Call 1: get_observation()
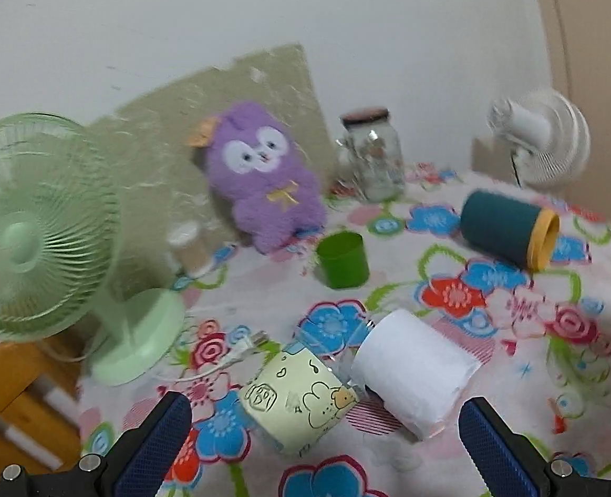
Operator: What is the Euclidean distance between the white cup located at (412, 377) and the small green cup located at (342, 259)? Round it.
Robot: 17 centimetres.
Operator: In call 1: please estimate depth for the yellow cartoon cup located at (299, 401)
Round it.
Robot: 18 centimetres.
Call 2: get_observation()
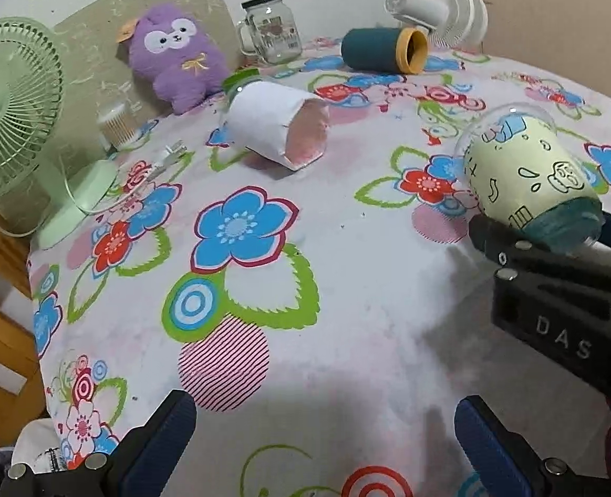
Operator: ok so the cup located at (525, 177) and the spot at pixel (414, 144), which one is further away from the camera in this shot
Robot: The spot at pixel (414, 144).
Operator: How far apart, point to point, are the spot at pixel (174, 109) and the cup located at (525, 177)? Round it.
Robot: 52 centimetres.
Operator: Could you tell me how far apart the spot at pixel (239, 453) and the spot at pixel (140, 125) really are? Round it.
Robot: 59 centimetres.
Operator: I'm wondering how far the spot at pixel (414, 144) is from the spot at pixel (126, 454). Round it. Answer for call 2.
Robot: 27 centimetres.
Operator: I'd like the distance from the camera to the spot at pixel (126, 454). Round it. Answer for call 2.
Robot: 6 centimetres.
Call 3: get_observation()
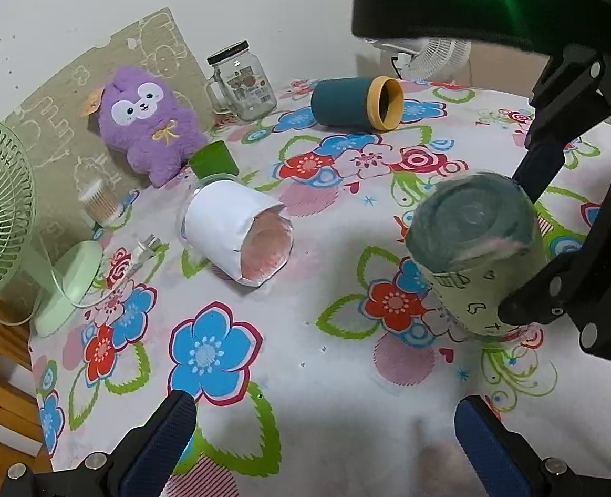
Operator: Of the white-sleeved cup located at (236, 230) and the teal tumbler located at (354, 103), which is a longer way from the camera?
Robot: The teal tumbler.
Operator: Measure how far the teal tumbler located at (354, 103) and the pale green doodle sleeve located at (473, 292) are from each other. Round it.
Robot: 28 centimetres.
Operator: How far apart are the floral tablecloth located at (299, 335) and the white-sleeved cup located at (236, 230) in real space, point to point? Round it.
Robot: 8 centimetres.
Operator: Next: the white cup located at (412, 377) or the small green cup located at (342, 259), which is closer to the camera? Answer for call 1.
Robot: The white cup.
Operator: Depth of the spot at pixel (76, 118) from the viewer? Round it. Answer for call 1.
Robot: 35 centimetres.
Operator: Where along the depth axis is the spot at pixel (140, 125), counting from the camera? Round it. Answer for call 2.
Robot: 52 centimetres.
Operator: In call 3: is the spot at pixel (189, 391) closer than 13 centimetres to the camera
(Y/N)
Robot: N.
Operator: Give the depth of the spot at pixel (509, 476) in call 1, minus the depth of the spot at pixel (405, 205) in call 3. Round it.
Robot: -20 centimetres.
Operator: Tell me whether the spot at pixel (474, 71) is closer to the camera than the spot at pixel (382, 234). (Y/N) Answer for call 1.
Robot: N.
